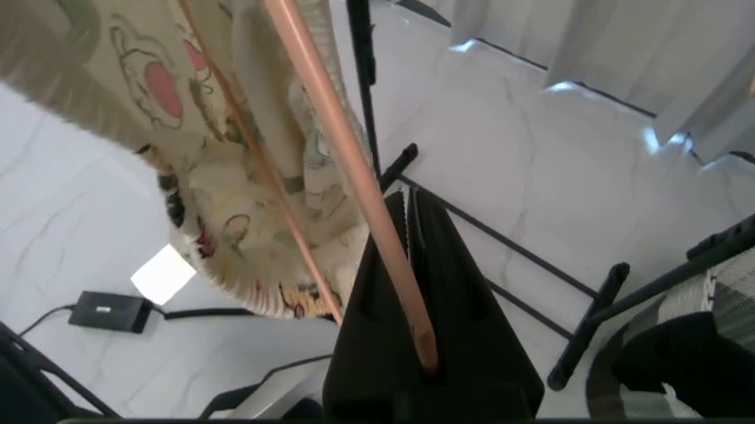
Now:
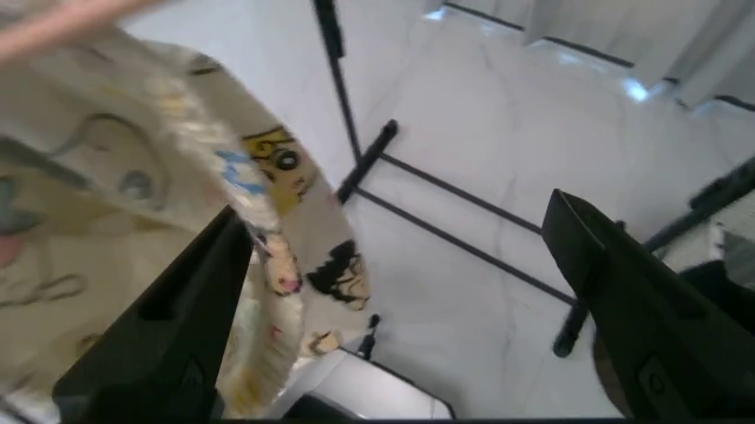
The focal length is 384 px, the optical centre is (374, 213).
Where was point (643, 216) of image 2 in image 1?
[646, 260]
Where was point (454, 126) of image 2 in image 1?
[472, 156]
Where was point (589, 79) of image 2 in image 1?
[606, 124]
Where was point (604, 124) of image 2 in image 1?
[618, 168]
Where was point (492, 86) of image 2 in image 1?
[512, 121]
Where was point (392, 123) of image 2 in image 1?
[412, 146]
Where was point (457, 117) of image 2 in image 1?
[475, 147]
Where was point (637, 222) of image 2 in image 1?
[640, 266]
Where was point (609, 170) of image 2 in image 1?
[618, 213]
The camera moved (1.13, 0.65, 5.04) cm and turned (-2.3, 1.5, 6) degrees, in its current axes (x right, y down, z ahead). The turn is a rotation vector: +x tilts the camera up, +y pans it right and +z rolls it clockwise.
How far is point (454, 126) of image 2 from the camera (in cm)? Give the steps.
In image 1: (472, 156)
Lens distortion: small
With the camera's turn undone = (472, 156) rotated by (2.3, -1.5, -6) degrees = (455, 131)
Disparity in y = 131 − 126 = 5 px, too small to triangulate
Depth ≈ 124.7 cm
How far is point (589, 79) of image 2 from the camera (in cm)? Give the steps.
In image 1: (606, 124)
Lens distortion: small
With the camera's turn undone = (606, 124) rotated by (2.3, -1.5, -6) degrees = (584, 86)
Disparity in y = 86 − 79 = 7 px, too small to triangulate
Depth ≈ 127.2 cm
